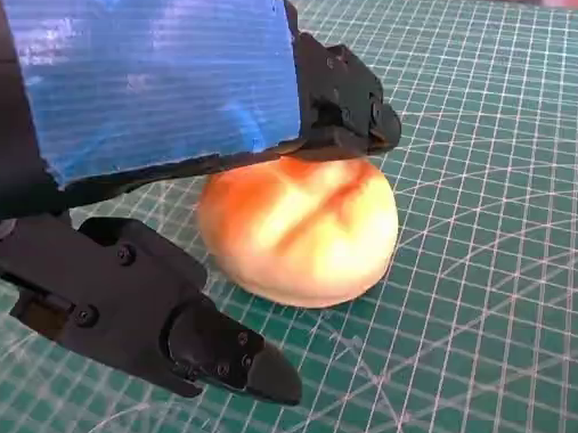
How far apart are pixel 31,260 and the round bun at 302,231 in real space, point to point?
about 9.4 cm
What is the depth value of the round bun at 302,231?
about 15.3 cm
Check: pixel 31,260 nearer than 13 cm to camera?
yes
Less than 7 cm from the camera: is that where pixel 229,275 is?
no
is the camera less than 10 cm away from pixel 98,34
yes
